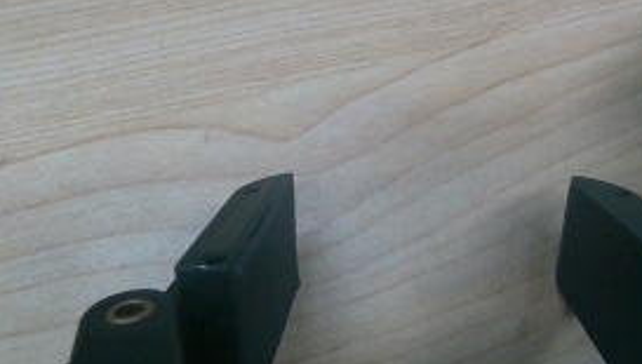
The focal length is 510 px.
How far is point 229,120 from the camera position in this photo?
0.128 meters

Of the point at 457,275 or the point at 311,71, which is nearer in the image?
the point at 457,275

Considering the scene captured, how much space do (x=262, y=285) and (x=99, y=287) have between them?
5.3 centimetres

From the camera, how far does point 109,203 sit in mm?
122

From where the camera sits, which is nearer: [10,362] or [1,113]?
[10,362]

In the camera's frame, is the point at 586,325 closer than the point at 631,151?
Yes

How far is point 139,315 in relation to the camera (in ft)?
0.222

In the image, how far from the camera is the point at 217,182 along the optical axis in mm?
121

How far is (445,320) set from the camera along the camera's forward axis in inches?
3.99

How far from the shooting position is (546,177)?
0.112 m

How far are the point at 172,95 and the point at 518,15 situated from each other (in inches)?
3.65

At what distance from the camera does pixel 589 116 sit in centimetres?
11.8

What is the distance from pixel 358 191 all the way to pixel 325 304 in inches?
1.04

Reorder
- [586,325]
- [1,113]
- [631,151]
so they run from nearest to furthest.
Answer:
[586,325] < [631,151] < [1,113]

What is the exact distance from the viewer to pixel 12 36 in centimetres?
14.7

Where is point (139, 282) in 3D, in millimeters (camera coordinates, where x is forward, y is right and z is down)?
(113, -38, 22)

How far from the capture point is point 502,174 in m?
0.114

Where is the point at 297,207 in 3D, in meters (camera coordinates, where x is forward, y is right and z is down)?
(0.116, -0.005, 0.006)

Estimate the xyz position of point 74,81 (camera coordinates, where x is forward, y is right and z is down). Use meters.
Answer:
(0.138, -0.062, -0.025)

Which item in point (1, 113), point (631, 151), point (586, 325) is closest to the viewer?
point (586, 325)

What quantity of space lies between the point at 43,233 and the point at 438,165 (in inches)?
3.53

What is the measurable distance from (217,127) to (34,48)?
57mm
